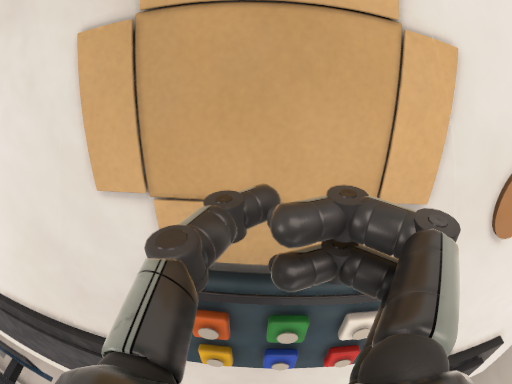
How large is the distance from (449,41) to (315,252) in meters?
0.184

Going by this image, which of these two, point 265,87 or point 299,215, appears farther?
point 265,87

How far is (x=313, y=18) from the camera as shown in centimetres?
12.8

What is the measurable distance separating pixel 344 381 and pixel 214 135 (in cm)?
47.6

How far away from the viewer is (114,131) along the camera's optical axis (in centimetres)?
16.2

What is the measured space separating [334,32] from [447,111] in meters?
0.102

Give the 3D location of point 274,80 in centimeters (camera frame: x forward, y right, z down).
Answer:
(14.8, 1.2, -7.0)

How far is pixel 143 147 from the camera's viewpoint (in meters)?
0.170

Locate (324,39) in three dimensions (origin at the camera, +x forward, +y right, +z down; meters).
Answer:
(0.134, 0.043, -0.095)

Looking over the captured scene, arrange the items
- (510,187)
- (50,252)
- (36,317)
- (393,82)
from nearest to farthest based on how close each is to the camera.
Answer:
1. (393,82)
2. (510,187)
3. (50,252)
4. (36,317)

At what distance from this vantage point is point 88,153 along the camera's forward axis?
177mm

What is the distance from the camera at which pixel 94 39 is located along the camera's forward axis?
130mm

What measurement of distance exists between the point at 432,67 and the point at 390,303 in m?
0.167

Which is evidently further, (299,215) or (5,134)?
(5,134)

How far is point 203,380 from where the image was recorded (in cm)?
36.4

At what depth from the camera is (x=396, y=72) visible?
13.9cm

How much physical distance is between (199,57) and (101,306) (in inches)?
12.81

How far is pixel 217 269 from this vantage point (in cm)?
22.5

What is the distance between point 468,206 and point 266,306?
0.219 metres

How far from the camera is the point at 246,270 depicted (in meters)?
0.224

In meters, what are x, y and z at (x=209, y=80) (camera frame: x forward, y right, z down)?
(0.149, -0.030, -0.071)

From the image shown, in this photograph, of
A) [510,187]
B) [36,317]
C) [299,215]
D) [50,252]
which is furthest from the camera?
[36,317]

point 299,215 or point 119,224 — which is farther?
point 119,224
